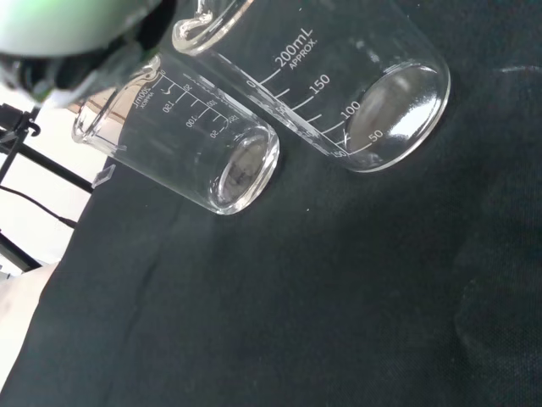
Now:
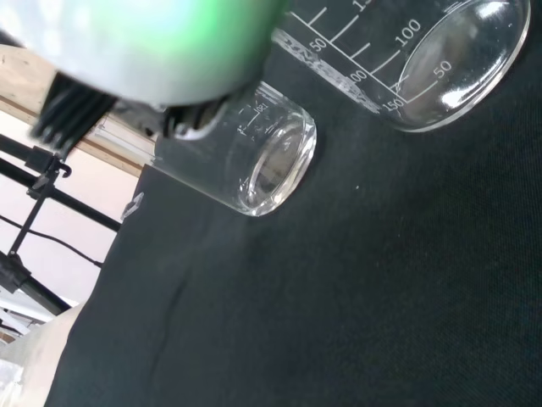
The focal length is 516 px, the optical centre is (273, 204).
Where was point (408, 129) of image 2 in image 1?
[351, 168]
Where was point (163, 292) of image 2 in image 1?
[135, 269]
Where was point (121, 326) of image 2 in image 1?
[94, 293]
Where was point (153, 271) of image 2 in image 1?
[126, 247]
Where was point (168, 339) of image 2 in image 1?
[141, 313]
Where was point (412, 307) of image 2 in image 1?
[338, 316]
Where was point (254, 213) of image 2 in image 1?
[221, 212]
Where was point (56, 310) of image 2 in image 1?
[24, 267]
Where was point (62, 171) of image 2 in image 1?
[31, 130]
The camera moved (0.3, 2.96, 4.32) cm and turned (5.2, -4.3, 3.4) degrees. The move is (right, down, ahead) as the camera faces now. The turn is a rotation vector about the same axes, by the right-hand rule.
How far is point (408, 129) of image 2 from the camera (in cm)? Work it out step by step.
In image 1: (351, 168)
Lens distortion: small
Corrected for the turn = (351, 168) rotated by (-5.2, 4.3, -3.4) degrees = (390, 209)
Parallax in y = 209 - 129 = 80 px
Pixels from centre = 209 - 204 = 5 px
Depth = (focal length * move down - pixels from centre * move ahead) / parallax = (516 * 2.96 - 5 * 4.32) / 80 = (1527.36 - 21.6) / 80 = 1505.76 / 80 = 18.8 cm
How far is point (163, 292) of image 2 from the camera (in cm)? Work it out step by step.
In image 1: (135, 269)
Lens distortion: small
Corrected for the turn = (135, 269) rotated by (-5.2, 4.3, -3.4) degrees = (179, 323)
Parallax in y = 323 - 292 = 31 px
Pixels from centre = 323 - 204 = 119 px
Depth = (focal length * move down - pixels from centre * move ahead) / parallax = (516 * 2.96 - 119 * 4.32) / 31 = (1527.36 - 514.08) / 31 = 1013.28 / 31 = 32.7 cm
